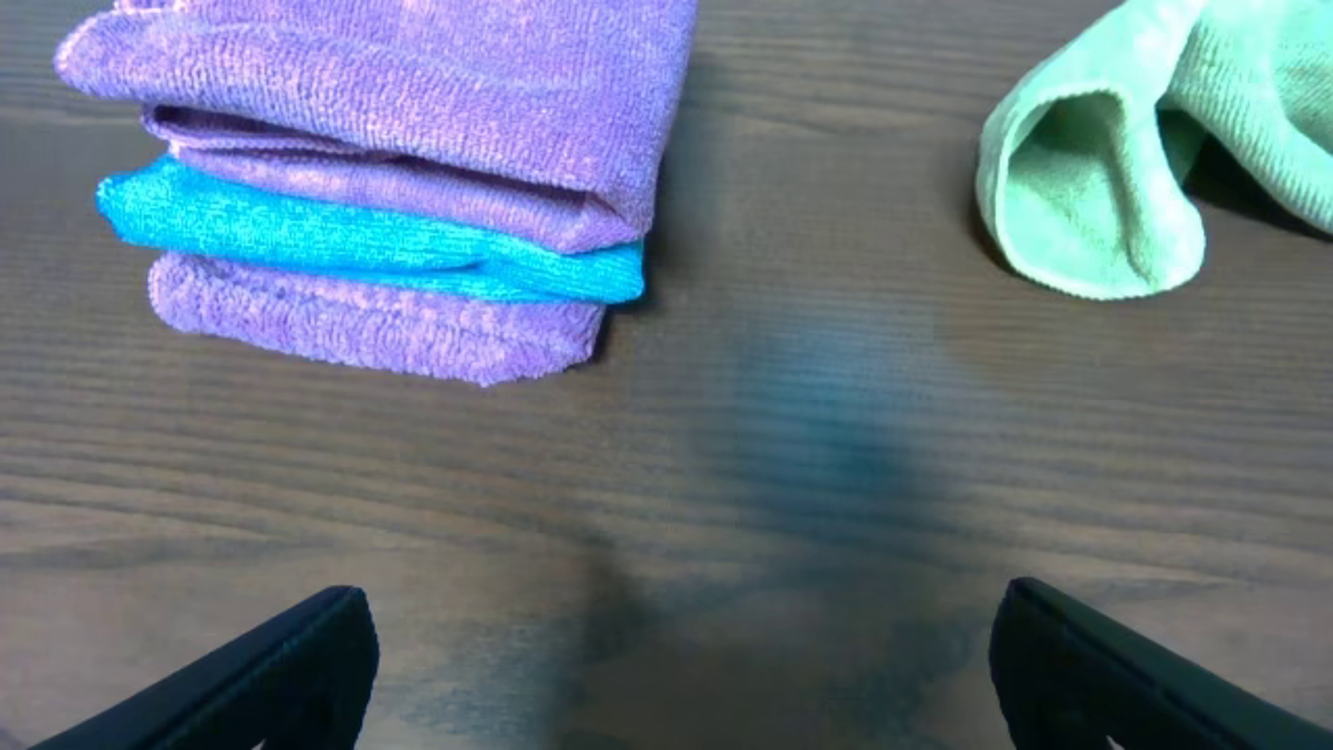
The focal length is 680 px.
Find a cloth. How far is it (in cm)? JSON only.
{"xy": [496, 103], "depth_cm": 16.4}
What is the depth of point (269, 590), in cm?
18.8
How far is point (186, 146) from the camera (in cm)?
18.7
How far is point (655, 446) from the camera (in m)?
0.208
